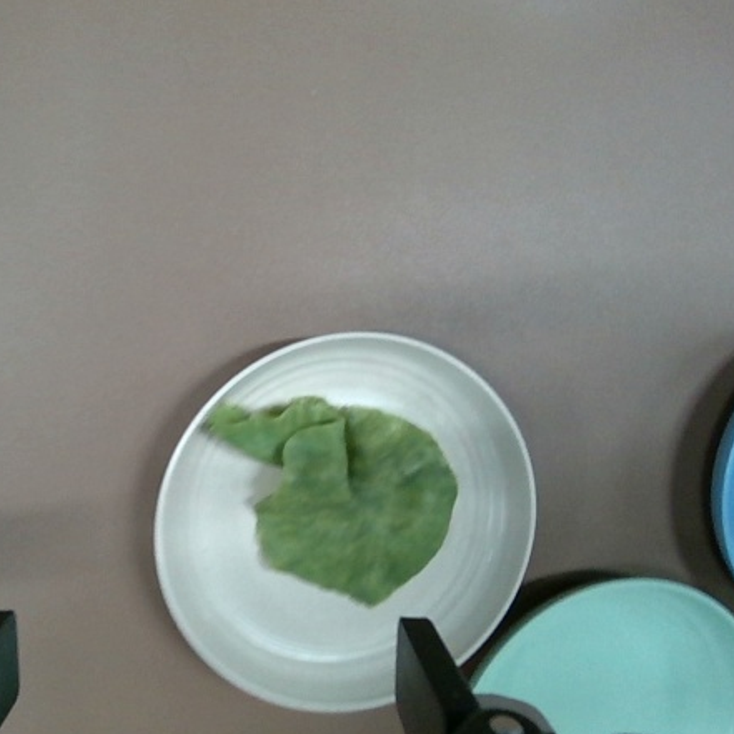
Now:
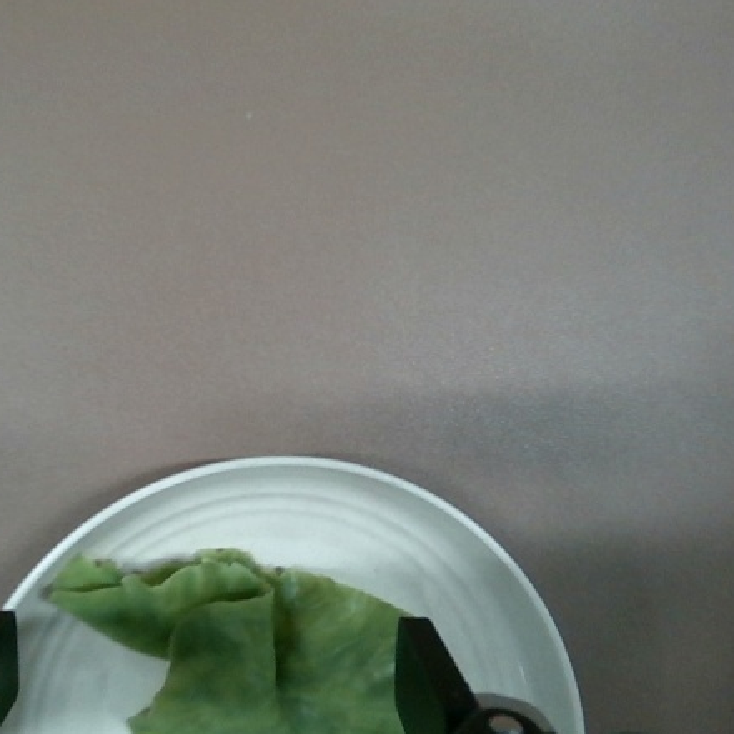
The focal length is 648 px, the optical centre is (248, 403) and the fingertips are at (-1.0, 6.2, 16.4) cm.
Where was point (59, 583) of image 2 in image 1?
[211, 420]
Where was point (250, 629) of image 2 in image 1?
[331, 443]
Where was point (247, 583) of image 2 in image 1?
[327, 415]
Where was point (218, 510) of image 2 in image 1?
[305, 370]
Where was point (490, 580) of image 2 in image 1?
[479, 408]
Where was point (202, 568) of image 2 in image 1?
[301, 406]
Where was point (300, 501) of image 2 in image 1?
[357, 362]
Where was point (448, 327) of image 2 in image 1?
[451, 240]
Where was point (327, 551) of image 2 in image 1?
[373, 394]
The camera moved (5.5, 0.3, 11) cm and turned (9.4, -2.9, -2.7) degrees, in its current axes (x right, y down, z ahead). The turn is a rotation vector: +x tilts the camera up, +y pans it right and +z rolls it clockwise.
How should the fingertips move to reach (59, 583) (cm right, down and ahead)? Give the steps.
In image 1: (211, 420)
Lens distortion: small
Corrected for the turn = (211, 420) rotated by (-9.4, 2.9, 2.7) degrees = (240, 527)
Shift in x = 240 - 59 = 181 px
Pixels from centre = 240 - 248 = -8 px
Depth = (focal length * move right - pixels from centre * move ahead) / shift = (648 * 5.5 - (-8) * 11) / 181 = (3564 - (-88)) / 181 = 3652 / 181 = 20.2 cm
Right of the camera = (x - centre x) * depth / focal length = (59 - 248) * 20.2 / 648 = -5.9 cm
Down from the camera = (y - centre y) * depth / focal length = (583 - 403) * 20.2 / 648 = 5.6 cm
From the fingertips = (right, down, depth) - fingertips = (-5.9, 5.6, 20.2) - (-1.0, 6.2, 16.4) = (-4.9, -0.6, 3.8) cm
Between the fingers? no
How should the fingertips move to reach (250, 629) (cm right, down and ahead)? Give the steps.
In image 1: (331, 443)
Lens distortion: small
Corrected for the turn = (331, 443) rotated by (-9.4, 2.9, 2.7) degrees = (363, 557)
Shift in x = 363 - 250 = 113 px
Pixels from centre = 363 - 248 = 115 px
Depth = (focal length * move right - pixels from centre * move ahead) / shift = (648 * 5.5 - 115 * 11) / 113 = (3564 - 1265) / 113 = 2299 / 113 = 20.3 cm
Right of the camera = (x - centre x) * depth / focal length = (250 - 248) * 20.3 / 648 = 0.1 cm
Down from the camera = (y - centre y) * depth / focal length = (629 - 403) * 20.3 / 648 = 7.1 cm
From the fingertips = (right, down, depth) - fingertips = (0.1, 7.1, 20.3) - (-1.0, 6.2, 16.4) = (1.1, 0.9, 3.9) cm
Between the fingers? no
